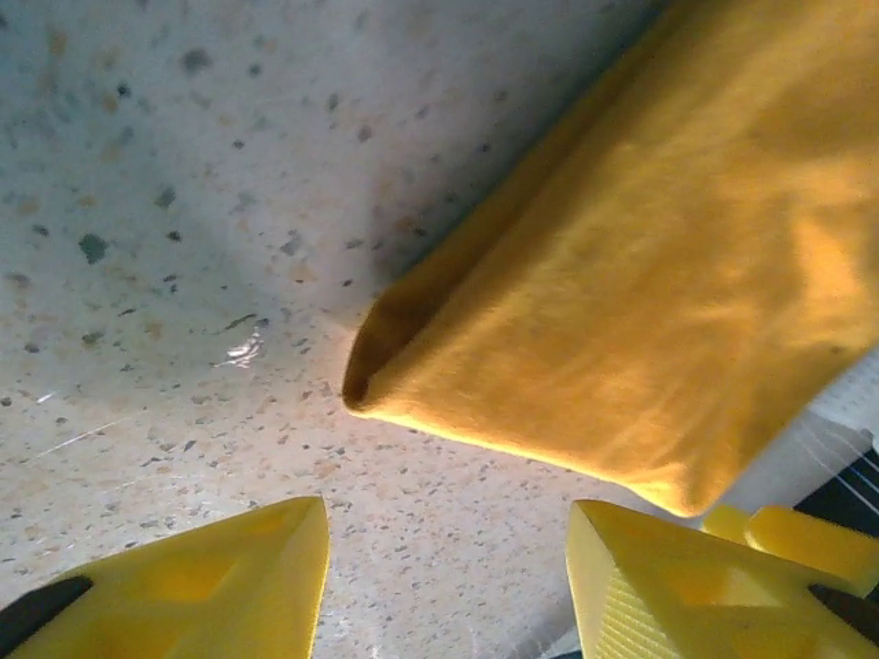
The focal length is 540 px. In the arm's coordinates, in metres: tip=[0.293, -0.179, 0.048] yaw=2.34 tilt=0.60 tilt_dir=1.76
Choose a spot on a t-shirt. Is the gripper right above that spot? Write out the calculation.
T-shirt: at (618, 304)
Where the gripper would land: (363, 382)
Gap right in the image ≈ 0.051 m
Gap up in the image ≈ 0.016 m
Image right, in the arm's axes = (cos(yaw), sin(yaw)) = (cos(2.34), sin(2.34)) = (-0.696, 0.718)
Image up, in the arm's axes = (-sin(yaw), cos(yaw)) = (-0.718, -0.696)
Move = gap right * image right + gap up * image up = 0.051 * (-0.696, 0.718) + 0.016 * (-0.718, -0.696) = (-0.047, 0.025) m
Goal = tip + move = (0.293, -0.179) + (-0.047, 0.025) = (0.246, -0.154) m
Distance to move = sqrt((-0.047)^2 + 0.025^2) = 0.053 m
Lined up (within 0.02 m)? 0.053 >= 0.02, so no
